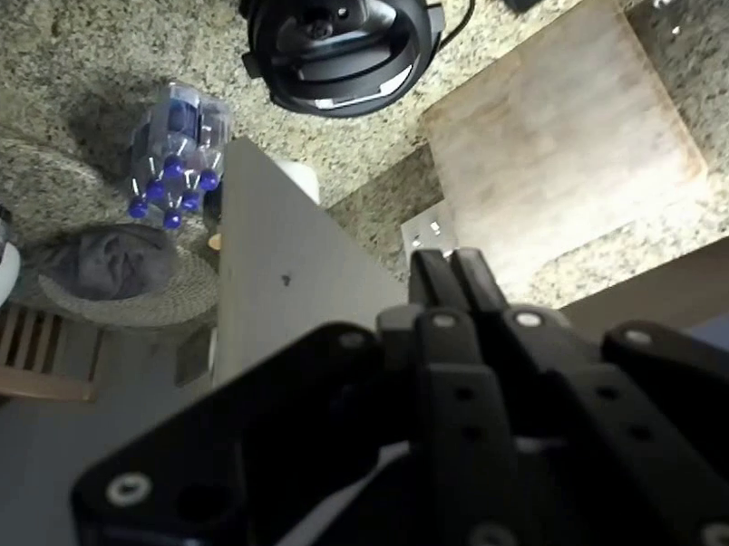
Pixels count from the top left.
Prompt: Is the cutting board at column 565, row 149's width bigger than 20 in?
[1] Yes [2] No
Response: [2]

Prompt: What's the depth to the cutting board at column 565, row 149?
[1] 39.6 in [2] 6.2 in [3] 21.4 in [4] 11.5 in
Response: [1]

